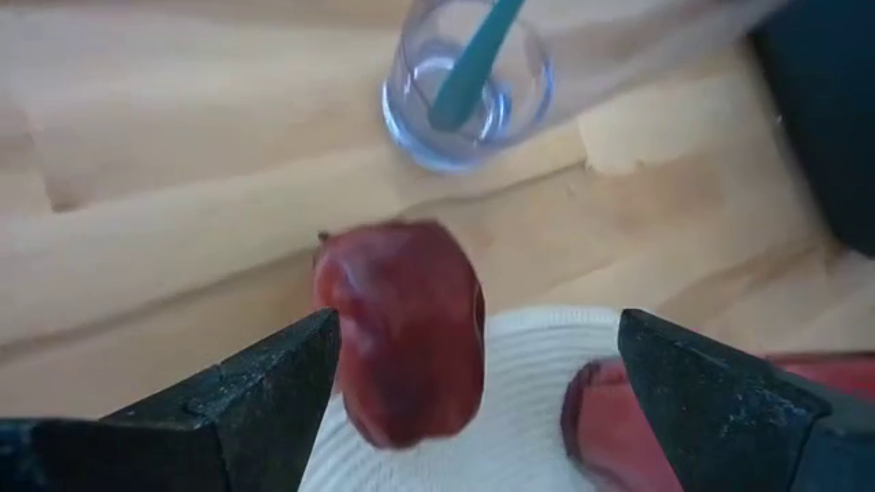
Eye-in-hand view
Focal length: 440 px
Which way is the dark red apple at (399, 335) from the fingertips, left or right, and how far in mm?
Left by 23 mm

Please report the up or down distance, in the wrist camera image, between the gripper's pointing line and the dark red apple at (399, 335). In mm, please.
Down by 18 mm

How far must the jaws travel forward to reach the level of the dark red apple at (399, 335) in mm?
Roughly 26 mm

